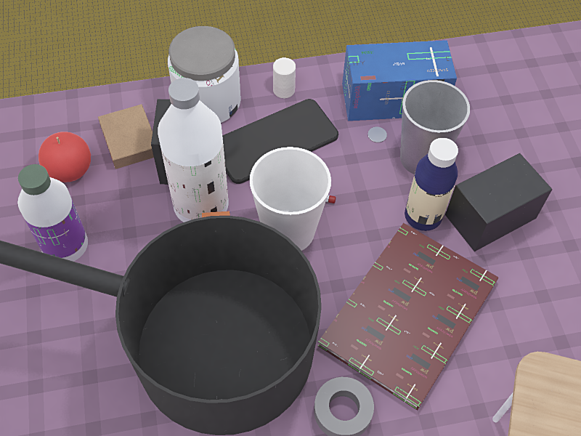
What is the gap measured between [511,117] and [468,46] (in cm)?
13.3

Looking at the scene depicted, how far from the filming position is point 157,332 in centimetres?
85.3

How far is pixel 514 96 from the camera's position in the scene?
1.045 meters

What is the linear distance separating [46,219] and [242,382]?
0.271 m

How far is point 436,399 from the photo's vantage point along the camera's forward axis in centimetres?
82.3

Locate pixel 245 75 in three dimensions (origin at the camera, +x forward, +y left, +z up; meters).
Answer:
(1.056, 0.062, 0.194)

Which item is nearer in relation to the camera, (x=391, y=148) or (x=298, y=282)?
(x=298, y=282)

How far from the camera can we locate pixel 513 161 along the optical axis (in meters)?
0.906

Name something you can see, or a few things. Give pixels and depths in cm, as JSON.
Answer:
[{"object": "bottle", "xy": [51, 214], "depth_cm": 81.5}, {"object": "jar", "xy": [208, 67], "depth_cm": 92.9}]

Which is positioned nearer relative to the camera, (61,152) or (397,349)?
(397,349)

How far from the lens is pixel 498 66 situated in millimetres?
1072

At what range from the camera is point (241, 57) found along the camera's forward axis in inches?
86.31

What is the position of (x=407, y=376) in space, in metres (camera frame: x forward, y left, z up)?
(0.823, -0.125, -0.169)

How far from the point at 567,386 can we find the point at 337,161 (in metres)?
0.423

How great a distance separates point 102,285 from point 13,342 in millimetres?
164

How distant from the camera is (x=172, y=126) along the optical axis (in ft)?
2.598

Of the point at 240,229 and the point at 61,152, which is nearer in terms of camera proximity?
the point at 240,229

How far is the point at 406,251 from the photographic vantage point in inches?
35.53
